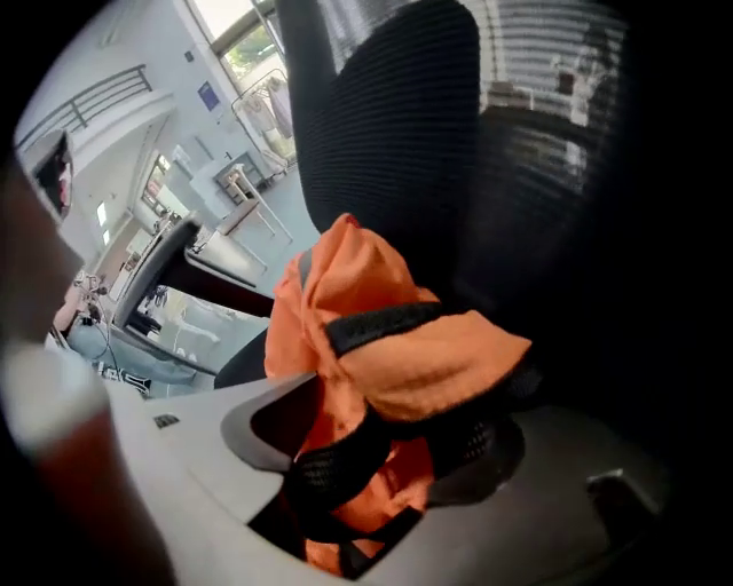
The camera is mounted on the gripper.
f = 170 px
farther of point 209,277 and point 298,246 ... point 298,246
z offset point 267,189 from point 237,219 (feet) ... 5.1
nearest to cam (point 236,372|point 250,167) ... point 236,372
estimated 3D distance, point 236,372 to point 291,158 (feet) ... 11.5
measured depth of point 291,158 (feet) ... 8.2
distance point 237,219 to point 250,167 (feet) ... 8.2
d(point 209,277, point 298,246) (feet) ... 3.8
